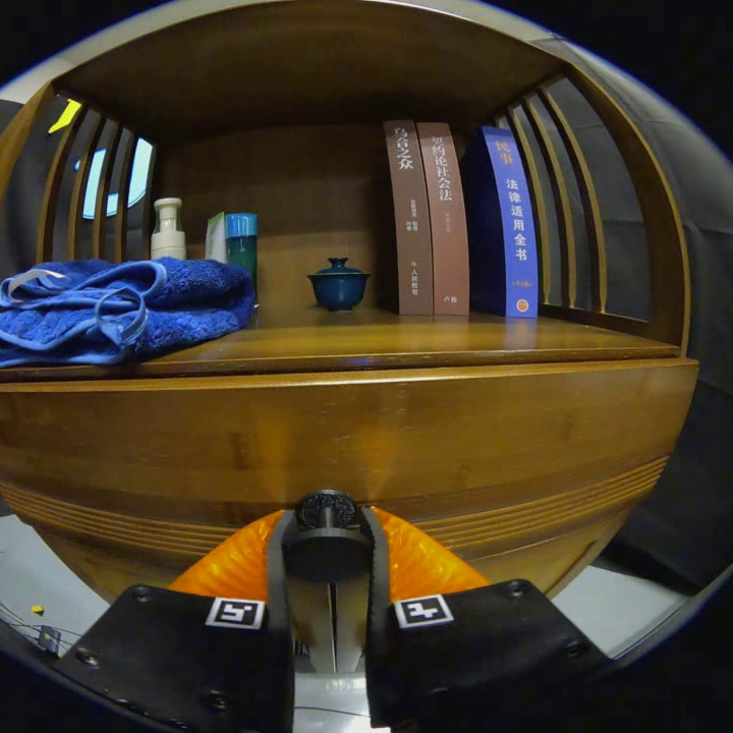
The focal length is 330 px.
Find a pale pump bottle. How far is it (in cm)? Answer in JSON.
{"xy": [168, 229], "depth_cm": 32.9}
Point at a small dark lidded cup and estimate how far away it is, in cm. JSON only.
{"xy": [339, 284], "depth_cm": 35.6}
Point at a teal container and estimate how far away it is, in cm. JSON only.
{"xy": [241, 239], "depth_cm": 33.8}
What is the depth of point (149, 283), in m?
0.162
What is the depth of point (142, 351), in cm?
14.1
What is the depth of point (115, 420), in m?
0.135
